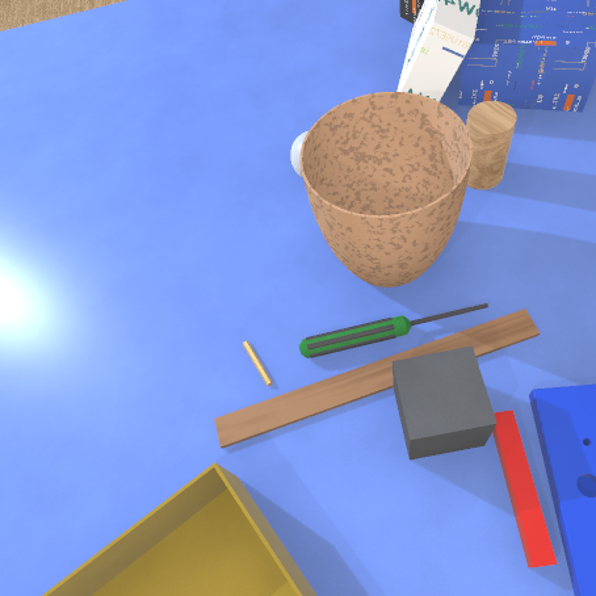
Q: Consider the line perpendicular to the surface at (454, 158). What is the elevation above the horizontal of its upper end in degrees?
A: 3°
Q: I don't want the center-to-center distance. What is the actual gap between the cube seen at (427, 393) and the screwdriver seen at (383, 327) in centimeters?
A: 2.9 centimetres
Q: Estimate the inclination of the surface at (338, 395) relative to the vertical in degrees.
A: 89°
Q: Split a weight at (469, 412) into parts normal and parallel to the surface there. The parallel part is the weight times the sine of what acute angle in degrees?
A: 0°
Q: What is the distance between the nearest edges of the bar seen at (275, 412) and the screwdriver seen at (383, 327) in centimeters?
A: 0.8 centimetres
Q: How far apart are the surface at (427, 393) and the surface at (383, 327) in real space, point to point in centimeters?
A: 6.2 centimetres
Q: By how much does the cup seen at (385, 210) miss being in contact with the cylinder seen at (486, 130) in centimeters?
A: 3.4 centimetres
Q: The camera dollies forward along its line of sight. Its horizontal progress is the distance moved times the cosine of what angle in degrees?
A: 57°
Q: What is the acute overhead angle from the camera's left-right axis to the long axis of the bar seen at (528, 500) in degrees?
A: 86°
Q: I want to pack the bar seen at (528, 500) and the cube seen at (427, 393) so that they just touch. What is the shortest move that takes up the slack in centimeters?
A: 0.6 centimetres
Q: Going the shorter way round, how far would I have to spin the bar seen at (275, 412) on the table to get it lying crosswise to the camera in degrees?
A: 16°
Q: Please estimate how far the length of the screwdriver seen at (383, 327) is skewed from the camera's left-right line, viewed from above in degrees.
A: 9°
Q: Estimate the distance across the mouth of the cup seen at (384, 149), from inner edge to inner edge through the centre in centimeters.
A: 8.5 centimetres
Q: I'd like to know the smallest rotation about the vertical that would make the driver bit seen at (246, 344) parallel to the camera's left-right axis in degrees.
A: 61°
